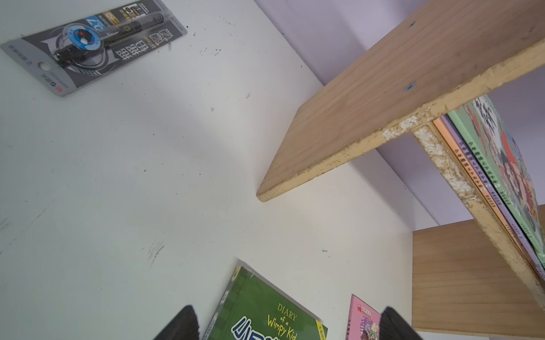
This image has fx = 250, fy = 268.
- Please estimate how far the pen pack at <94, 40> lies from pixel <331, 202>. (Unit: inches)
= 14.5
- Are the camera and the pen pack at <94, 40> less than 5.5 inches apart?
= No
- Do you think pixel <321, 315> or pixel <164, 146> is closer to the camera?
= pixel <164, 146>
- How far into the scene is pixel <331, 202>, counting from the camera, in inches?
= 16.6
- Depth reading at pixel <405, 243>, in inches?
= 20.8
- How far back from the lens is pixel <139, 171>, in inches?
= 10.1
